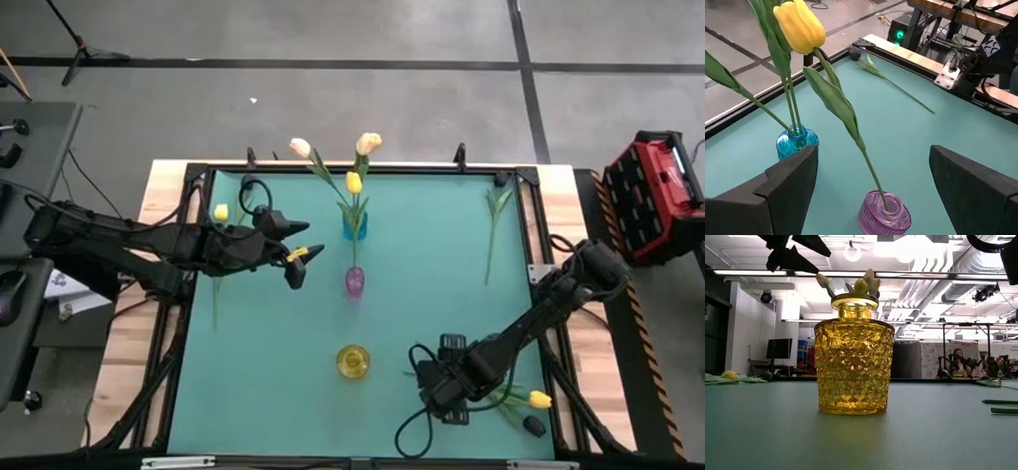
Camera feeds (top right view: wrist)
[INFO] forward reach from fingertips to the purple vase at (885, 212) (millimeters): 121
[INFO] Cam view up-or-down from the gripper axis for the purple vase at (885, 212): down
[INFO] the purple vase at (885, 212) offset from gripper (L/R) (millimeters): 27 to the right
